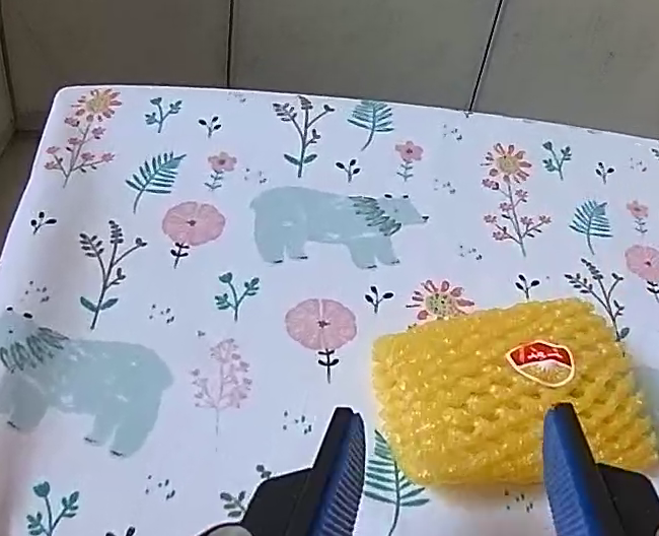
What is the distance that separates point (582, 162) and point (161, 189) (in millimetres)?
181

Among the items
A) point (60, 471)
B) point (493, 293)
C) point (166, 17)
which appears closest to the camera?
point (60, 471)

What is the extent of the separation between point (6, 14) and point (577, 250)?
0.929 m

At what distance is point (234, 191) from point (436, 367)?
0.361 feet

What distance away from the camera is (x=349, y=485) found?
0.339 ft

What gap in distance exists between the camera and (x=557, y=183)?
25.7 cm

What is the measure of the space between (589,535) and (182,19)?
924 mm

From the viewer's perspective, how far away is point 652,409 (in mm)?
186

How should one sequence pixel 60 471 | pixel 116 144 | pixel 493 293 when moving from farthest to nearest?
1. pixel 116 144
2. pixel 493 293
3. pixel 60 471

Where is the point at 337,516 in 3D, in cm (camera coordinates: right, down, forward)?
(0.0, 3.9, 9.5)

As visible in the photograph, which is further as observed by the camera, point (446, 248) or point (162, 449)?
point (446, 248)

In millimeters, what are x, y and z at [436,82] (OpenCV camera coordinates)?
(165, -299, 969)

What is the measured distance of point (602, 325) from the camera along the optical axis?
0.182 metres

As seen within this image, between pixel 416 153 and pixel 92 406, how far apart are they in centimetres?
16.0

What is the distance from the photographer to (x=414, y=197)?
243 millimetres

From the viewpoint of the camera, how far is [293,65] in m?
0.935

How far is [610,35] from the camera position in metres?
0.893

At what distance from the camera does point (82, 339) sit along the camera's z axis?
186mm

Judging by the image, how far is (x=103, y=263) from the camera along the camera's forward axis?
207 mm

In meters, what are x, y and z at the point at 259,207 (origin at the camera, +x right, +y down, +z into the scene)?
(-0.026, -0.022, 0.231)

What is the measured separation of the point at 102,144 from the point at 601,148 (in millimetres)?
221

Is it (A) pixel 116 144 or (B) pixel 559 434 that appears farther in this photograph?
(A) pixel 116 144

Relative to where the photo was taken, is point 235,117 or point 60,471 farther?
point 235,117
